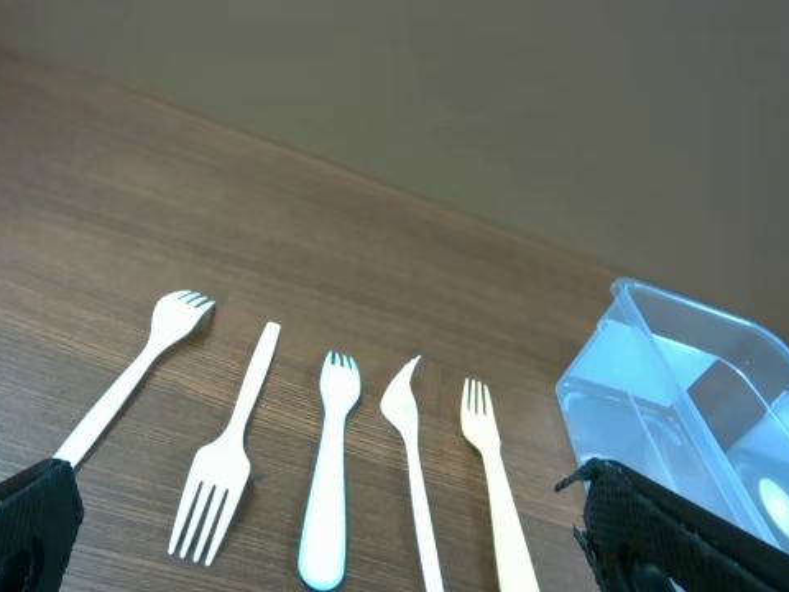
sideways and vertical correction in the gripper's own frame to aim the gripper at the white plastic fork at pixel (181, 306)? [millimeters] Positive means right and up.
-96, -81
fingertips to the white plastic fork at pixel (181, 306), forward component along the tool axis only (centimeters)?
22.7
